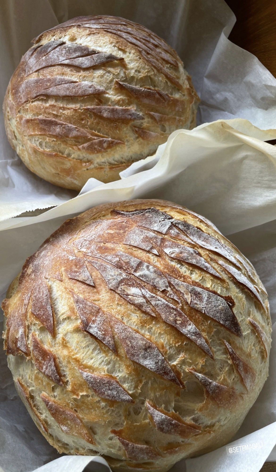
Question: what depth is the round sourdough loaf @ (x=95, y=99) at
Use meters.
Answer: 0.693 meters

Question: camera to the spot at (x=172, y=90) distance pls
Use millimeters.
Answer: 725 millimeters

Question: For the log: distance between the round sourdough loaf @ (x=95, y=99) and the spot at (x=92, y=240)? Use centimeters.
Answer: 17.0 centimeters

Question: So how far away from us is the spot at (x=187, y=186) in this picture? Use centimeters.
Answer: 72.2 centimeters

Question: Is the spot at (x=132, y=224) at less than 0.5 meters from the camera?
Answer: Nope

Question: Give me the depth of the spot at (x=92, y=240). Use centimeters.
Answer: 62.8 centimeters

